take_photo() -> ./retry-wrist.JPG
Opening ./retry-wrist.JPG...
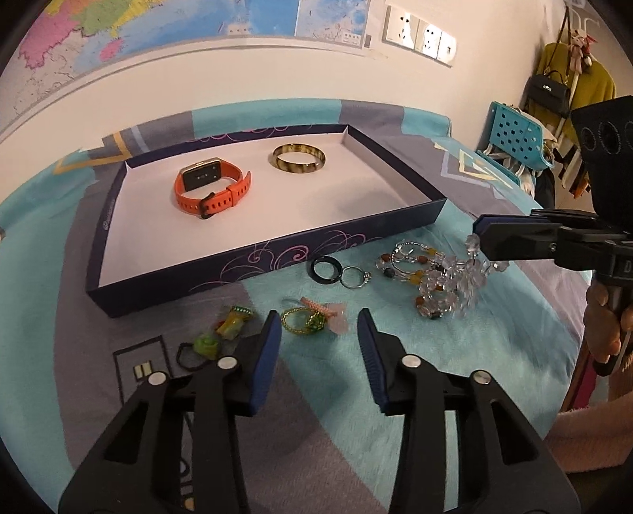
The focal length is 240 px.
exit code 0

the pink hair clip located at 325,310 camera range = 143 millimeters
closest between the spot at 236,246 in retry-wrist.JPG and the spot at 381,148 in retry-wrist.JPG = The spot at 236,246 in retry-wrist.JPG
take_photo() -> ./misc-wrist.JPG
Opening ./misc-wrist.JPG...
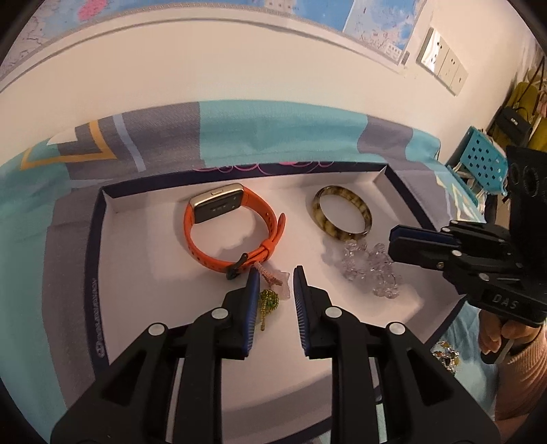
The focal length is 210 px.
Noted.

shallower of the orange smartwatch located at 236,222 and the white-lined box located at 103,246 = The white-lined box
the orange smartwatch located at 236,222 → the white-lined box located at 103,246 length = 104 millimeters
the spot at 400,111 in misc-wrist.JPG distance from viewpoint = 317 millimeters
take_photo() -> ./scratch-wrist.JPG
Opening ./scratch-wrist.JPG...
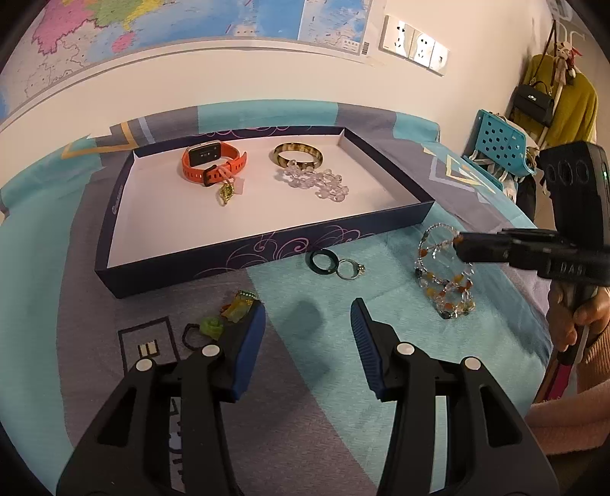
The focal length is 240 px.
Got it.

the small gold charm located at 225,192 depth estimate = 204 millimeters
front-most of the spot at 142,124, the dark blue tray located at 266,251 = The dark blue tray located at 266,251
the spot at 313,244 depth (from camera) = 174 millimeters
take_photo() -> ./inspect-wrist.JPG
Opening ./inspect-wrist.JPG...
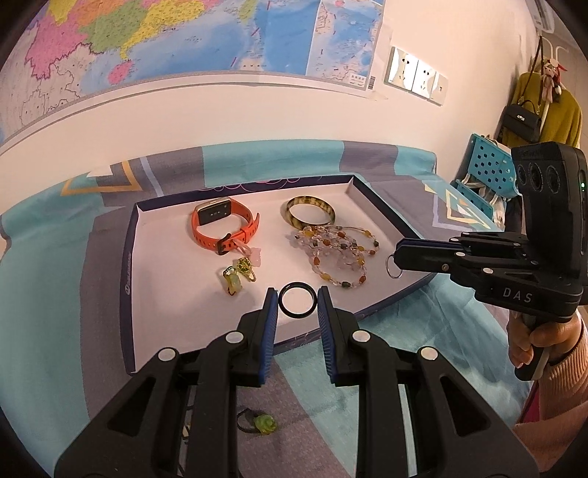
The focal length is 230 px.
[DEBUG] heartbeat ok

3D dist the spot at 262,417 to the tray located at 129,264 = 161 millimeters
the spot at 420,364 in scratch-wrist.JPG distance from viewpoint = 65 millimeters
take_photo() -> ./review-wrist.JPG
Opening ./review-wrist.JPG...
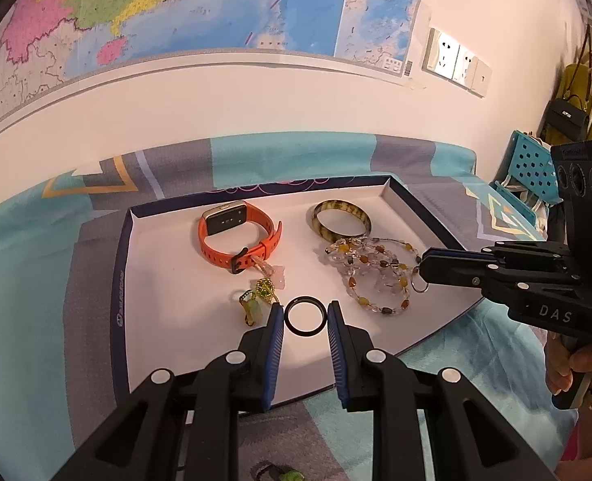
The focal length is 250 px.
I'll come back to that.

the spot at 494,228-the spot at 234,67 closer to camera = The spot at 234,67
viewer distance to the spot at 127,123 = 220 millimeters
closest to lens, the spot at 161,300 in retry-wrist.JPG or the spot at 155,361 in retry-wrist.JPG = The spot at 155,361 in retry-wrist.JPG
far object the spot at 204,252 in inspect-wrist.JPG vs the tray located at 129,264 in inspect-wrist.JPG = The spot at 204,252 in inspect-wrist.JPG
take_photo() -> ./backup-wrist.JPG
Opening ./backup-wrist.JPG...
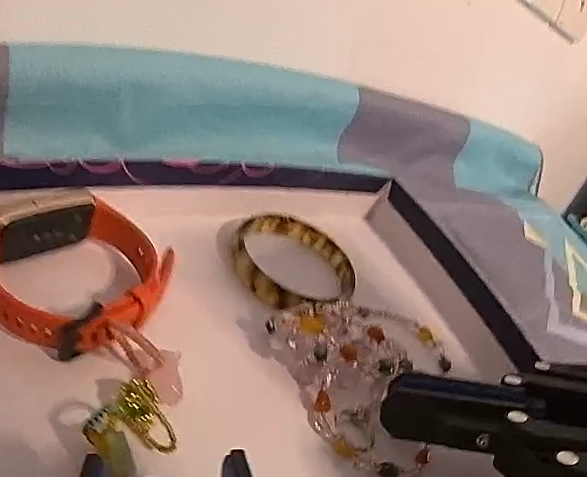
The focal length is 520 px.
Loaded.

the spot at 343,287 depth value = 248 millimeters
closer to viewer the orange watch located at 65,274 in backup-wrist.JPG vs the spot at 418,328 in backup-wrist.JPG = The orange watch located at 65,274 in backup-wrist.JPG
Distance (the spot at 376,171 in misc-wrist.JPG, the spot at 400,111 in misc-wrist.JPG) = 213 millimeters
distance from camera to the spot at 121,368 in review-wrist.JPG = 104 millimeters
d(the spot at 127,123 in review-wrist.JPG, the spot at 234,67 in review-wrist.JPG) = 142 millimeters
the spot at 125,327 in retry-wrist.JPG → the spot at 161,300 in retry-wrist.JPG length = 34 millimeters
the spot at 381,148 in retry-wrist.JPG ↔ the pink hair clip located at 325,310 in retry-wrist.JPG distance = 216 millimeters
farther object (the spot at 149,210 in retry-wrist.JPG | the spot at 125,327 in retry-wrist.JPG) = The spot at 149,210 in retry-wrist.JPG
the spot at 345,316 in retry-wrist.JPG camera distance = 148 millimeters
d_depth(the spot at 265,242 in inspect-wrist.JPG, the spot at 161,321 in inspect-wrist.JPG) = 84 millimeters
